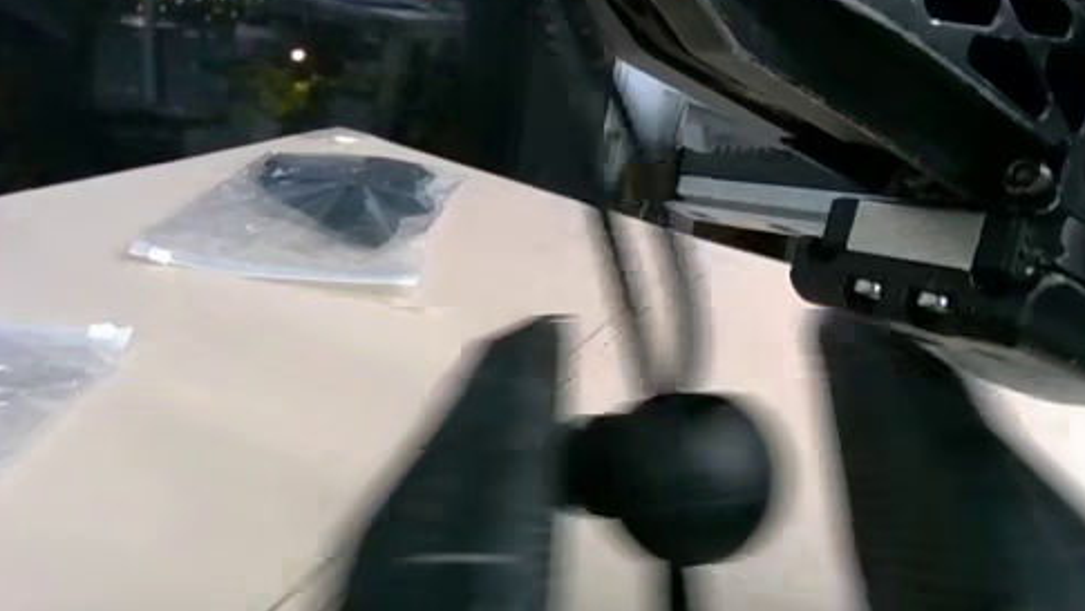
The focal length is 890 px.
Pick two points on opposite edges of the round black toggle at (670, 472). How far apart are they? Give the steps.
True size ≈ 2.0 cm
Endpoints: (670, 392), (670, 562)
Size in the image = 562 − 392 = 170 px
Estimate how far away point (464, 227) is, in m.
0.669
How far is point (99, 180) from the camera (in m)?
0.627
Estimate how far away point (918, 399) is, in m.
0.077
